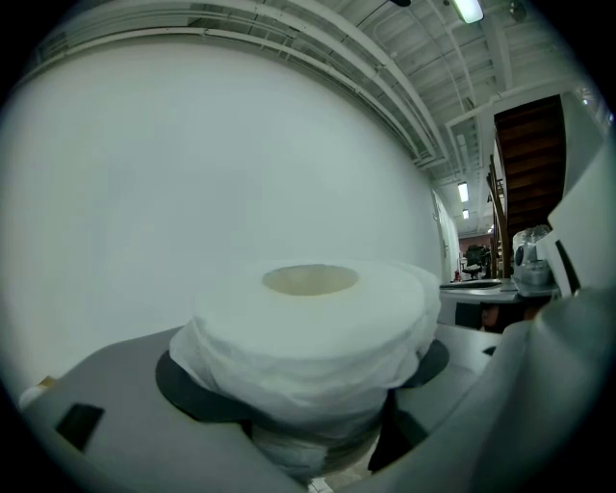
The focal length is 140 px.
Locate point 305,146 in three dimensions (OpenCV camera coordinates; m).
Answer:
(-0.021, -0.491, 0.642)

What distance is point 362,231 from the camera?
0.785 meters

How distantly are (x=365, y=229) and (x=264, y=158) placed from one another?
0.633 m

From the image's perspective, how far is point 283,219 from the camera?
53.1cm

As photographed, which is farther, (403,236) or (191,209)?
(403,236)

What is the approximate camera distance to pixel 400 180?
1284mm

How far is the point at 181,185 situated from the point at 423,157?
9.046ft

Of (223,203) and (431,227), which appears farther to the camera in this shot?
(431,227)

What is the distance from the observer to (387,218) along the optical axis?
976 mm

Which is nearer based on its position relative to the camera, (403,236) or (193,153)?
(193,153)

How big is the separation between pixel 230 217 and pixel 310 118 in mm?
753

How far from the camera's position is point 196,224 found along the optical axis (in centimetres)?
36.8

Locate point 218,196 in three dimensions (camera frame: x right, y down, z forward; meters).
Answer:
(-0.293, -0.156, 0.412)

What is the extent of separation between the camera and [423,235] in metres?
1.496

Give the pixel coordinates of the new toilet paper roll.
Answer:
[314, 323]

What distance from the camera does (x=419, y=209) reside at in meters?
1.511

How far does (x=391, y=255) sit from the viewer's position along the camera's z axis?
94.5 centimetres

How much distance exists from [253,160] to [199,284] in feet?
1.550
